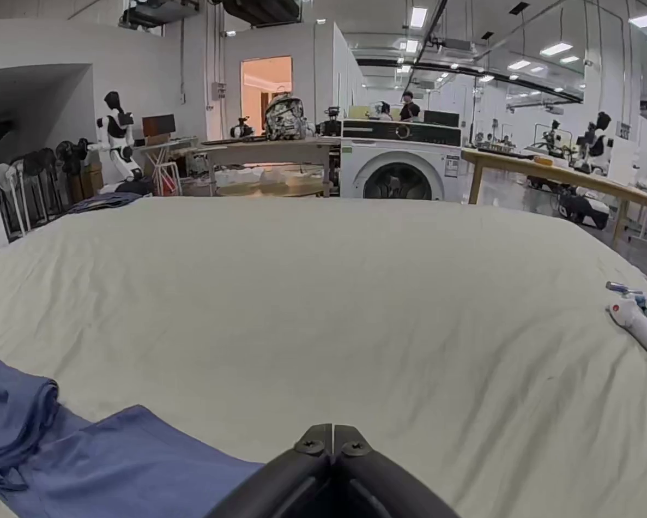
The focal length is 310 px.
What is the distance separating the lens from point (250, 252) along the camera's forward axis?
60.2 centimetres

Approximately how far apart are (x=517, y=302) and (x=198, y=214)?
0.84 m

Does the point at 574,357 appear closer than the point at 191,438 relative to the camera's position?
No

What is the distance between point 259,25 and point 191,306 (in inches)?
273.59

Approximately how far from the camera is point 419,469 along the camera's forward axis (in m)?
0.21

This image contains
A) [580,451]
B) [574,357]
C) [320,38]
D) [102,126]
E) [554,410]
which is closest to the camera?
[580,451]

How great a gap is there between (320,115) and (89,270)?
19.917 ft

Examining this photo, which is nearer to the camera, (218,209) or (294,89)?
(218,209)

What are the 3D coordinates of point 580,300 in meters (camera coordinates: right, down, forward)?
(0.461, 0.062, 0.426)

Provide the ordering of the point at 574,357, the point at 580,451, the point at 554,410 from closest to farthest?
the point at 580,451 < the point at 554,410 < the point at 574,357

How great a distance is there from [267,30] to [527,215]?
658.3 cm

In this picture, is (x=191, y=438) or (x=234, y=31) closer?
(x=191, y=438)

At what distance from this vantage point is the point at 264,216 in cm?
83.9

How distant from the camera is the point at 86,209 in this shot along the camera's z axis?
987 millimetres

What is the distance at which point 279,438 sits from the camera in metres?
0.24

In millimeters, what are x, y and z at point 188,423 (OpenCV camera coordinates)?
(-130, 153, 248)

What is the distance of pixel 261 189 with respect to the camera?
188.1 cm

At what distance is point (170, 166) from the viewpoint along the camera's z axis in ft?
13.54

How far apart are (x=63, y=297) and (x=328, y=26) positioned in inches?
263.08

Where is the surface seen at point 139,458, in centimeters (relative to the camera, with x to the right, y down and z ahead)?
(-16.6, 17.0, 20.3)

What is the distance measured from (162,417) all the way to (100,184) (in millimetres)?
5276

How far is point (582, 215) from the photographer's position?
3.01m

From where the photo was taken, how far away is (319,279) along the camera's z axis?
19.75 inches
